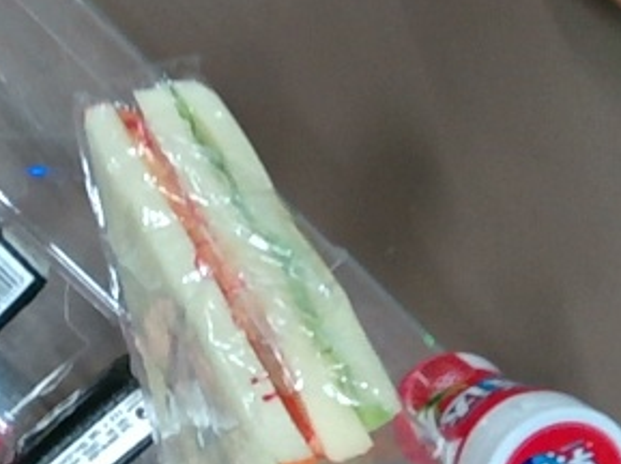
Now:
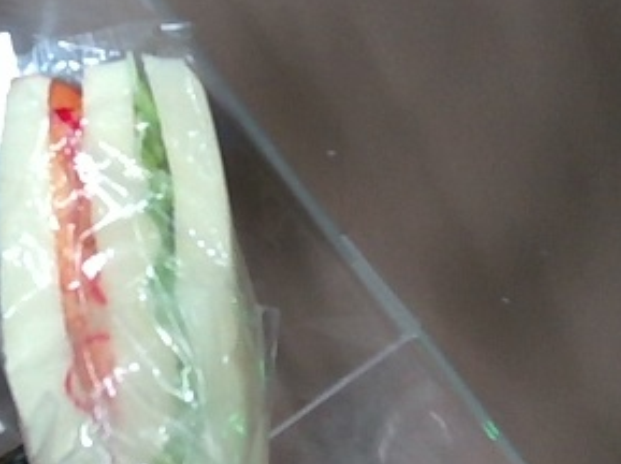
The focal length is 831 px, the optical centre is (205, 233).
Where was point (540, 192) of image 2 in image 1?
[402, 164]
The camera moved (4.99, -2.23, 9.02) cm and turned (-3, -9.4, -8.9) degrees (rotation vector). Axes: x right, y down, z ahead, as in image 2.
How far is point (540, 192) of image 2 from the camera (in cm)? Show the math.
Same point in image 1: (402, 164)
Lens distortion: small
With the camera's turn undone = (402, 164) rotated by (3, 9.4, 8.9) degrees = (567, 159)
Parallax in y = 159 − 192 = -33 px
Pixels from centre = 159 − 233 = -74 px
Depth = (focal length × move down − pixels from centre × move ahead) / parallax = (831 × (-2.23) − (-74) × 9.02) / (-33) = (-1853.13 − (-667.48)) / (-33) = -1185.65 / (-33) = 35.9 cm
